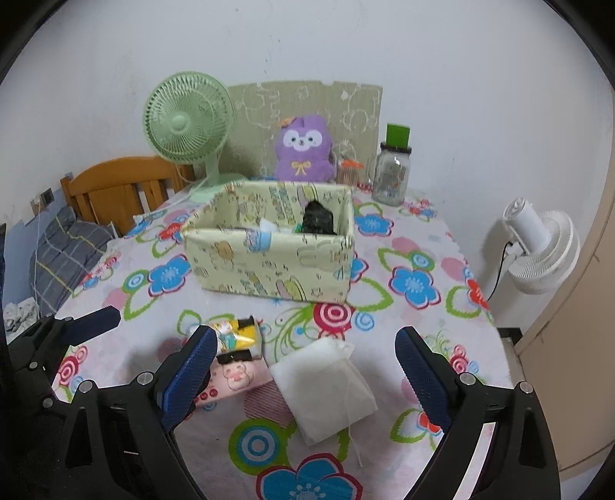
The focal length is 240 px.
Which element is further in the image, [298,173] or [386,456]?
[298,173]

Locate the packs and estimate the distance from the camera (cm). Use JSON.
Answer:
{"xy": [234, 346], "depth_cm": 20.7}

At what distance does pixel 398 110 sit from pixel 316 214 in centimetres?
42.9

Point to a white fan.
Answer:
(542, 246)

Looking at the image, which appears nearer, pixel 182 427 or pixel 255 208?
pixel 182 427

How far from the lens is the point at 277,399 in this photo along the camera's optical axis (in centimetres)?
19.8

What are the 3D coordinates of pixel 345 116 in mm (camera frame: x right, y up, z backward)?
(103, 382, -524)

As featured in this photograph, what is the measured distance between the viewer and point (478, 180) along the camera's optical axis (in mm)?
544

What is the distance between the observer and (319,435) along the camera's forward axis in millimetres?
162

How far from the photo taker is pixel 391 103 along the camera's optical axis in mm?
479

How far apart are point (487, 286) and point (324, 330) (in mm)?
657

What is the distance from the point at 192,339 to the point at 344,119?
618mm

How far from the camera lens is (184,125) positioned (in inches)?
14.69

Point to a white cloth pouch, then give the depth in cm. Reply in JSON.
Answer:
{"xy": [327, 388], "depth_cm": 18.9}

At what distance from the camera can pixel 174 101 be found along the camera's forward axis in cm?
34.2

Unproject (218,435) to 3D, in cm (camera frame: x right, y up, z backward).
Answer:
(-8.0, -15.7, -16.4)

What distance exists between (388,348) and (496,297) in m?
0.978

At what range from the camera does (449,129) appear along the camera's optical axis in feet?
1.570

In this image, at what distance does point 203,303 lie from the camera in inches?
11.46

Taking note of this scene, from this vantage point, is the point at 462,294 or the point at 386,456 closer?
the point at 386,456
